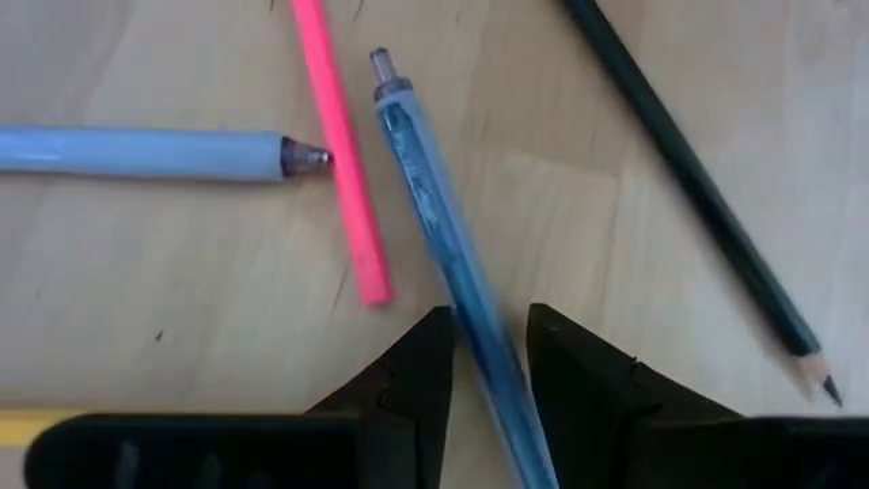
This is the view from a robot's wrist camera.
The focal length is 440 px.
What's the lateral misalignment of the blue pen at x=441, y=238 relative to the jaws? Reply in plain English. 0.009 meters to the left.
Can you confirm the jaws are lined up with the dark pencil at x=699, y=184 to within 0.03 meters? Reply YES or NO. NO
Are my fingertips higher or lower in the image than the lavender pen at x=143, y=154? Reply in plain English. The fingertips are lower in the image.
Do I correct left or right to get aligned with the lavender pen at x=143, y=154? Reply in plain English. Left, judging by the image.
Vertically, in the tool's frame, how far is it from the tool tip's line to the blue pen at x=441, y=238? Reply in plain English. Target offset 0.024 meters up.
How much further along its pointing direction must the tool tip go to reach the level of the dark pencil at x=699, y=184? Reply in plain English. 0.017 meters along the approach axis.
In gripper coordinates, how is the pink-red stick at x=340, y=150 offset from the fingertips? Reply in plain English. The pink-red stick at x=340, y=150 is 0.032 meters to the left, 0.043 meters up and 0.004 meters forward.
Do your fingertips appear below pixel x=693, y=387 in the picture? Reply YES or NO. NO.
